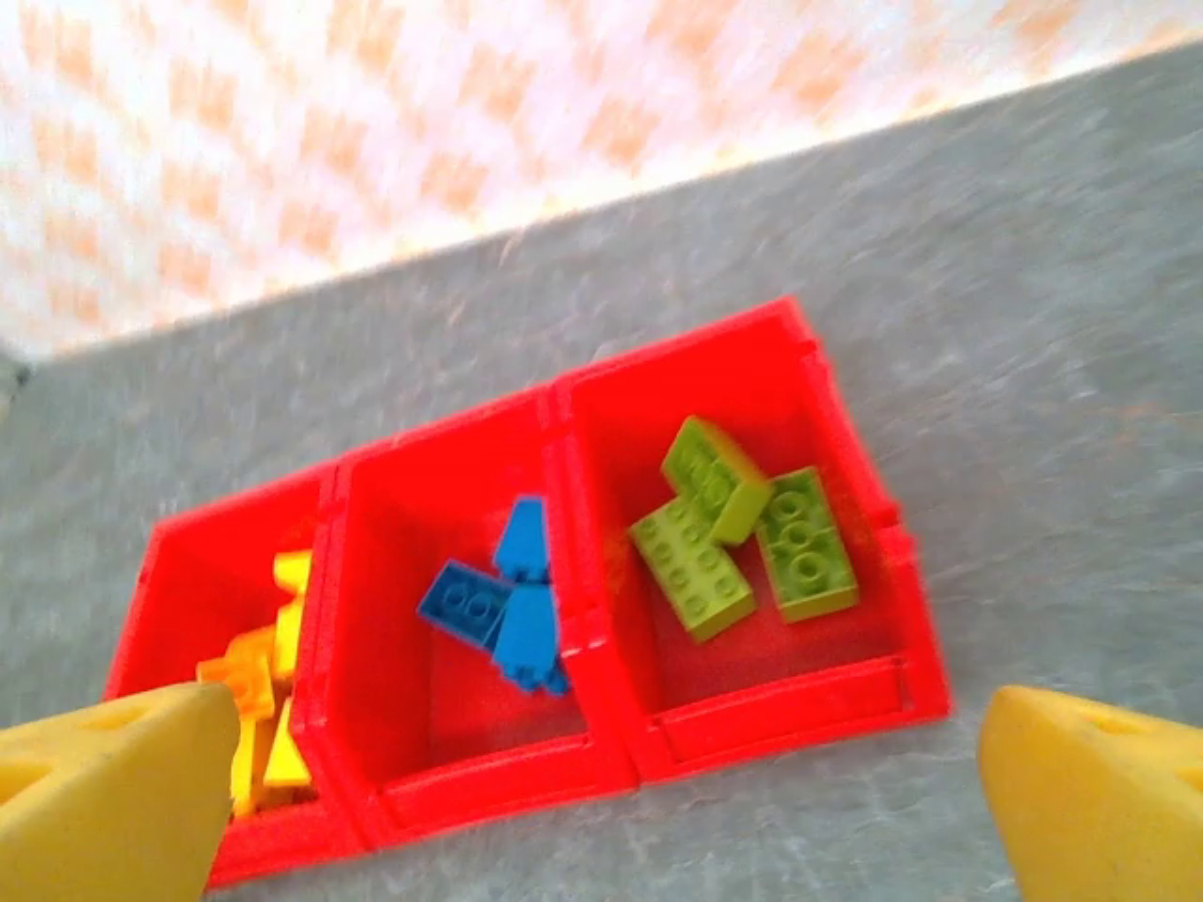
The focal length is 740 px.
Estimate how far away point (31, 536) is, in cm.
58.2
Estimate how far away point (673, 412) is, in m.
0.373
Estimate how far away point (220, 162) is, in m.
0.580
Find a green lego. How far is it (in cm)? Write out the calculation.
Location: (703, 583)
Opposite edges: (656, 510), (729, 626)
Apparent size = sqrt((729 - 656)^2 + (626 - 510)^2) = 137 px
True size: about 6.5 cm
Depth = focal length * true size / apparent size = 740 * 6.5 / 137 = 35.1 cm
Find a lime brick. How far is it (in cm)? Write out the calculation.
Location: (799, 544)
Opposite edges: (779, 478), (824, 614)
Apparent size = sqrt((824 - 779)^2 + (614 - 478)^2) = 143 px
True size: about 6.7 cm
Depth = focal length * true size / apparent size = 740 * 6.7 / 143 = 34.7 cm
